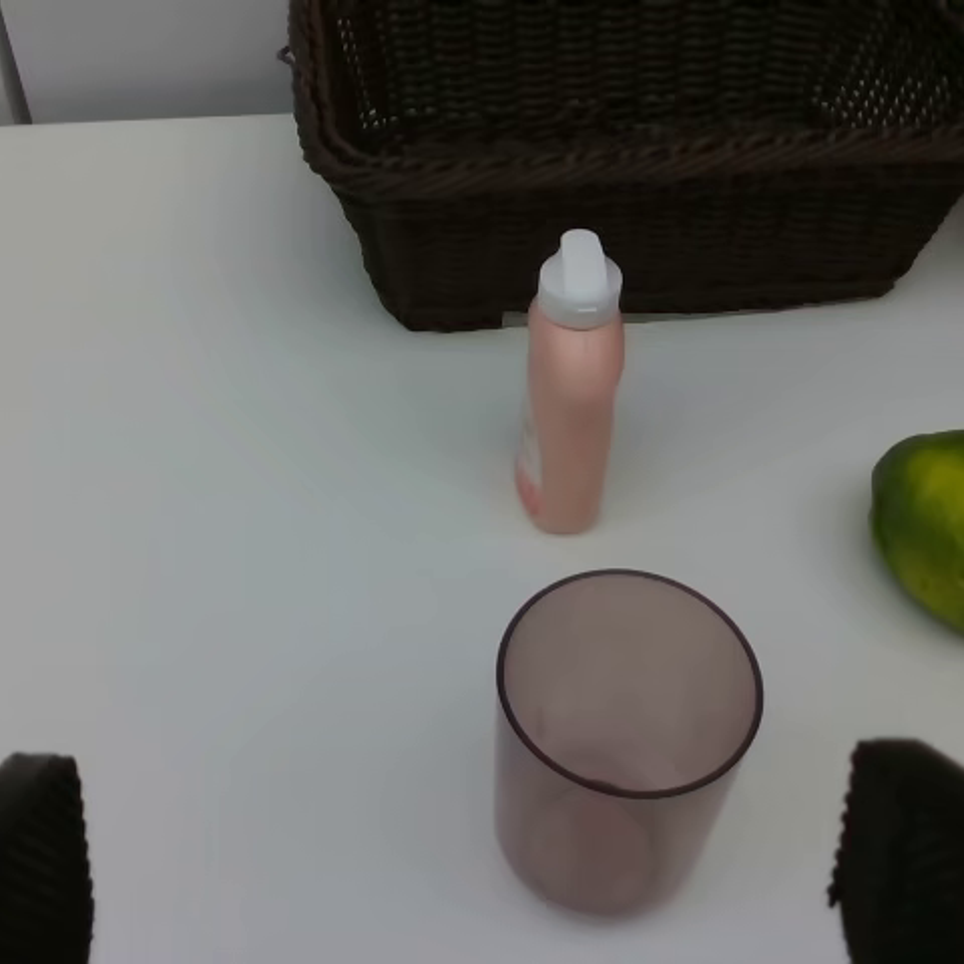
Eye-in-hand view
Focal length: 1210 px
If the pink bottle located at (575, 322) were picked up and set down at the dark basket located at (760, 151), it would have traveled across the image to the right.
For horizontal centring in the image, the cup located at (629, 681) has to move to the left.
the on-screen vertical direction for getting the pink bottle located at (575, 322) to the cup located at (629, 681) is down
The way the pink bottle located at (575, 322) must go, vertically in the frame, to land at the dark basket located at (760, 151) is up.
